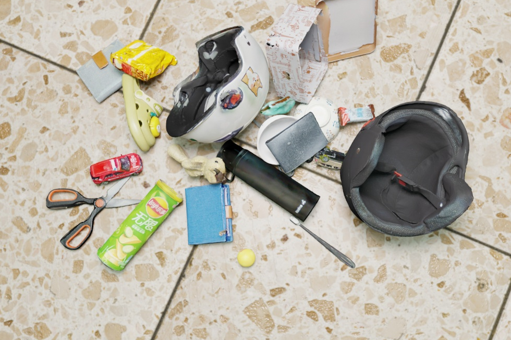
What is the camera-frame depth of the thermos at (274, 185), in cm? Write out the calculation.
Edge pixels: (221, 148), (312, 210)
Actual size across the view ≈ 24.7 cm
Size in the image = √((312 − 221)² + (210 − 148)²) = 110 px
Focal length ≈ 480 px
Depth = focal length × actual size ÷ size in the image = 480 × 24.7 ÷ 110 = 107.8 cm
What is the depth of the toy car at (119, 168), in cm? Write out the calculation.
Edge pixels: (90, 176), (142, 161)
Actual size across the view ≈ 12.3 cm
Size in the image = √((142 − 90)² + (176 − 161)²) = 54 px
Depth = focal length × actual size ÷ size in the image = 480 × 12.3 ÷ 54 = 109.3 cm
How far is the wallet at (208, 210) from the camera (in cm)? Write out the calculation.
Edge pixels: (208, 184), (208, 243)
Actual size across the view ≈ 13.3 cm
Size in the image = 243 − 184 = 59 px
Depth = focal length × actual size ÷ size in the image = 480 × 13.3 ÷ 59 = 108.2 cm
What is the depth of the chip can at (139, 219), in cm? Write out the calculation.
Edge pixels: (171, 188), (105, 265)
Actual size across the view ≈ 22.7 cm
Size in the image = √((171 − 105)² + (265 − 188)²) = 101 px
Depth = focal length × actual size ÷ size in the image = 480 × 22.7 ÷ 101 = 107.9 cm
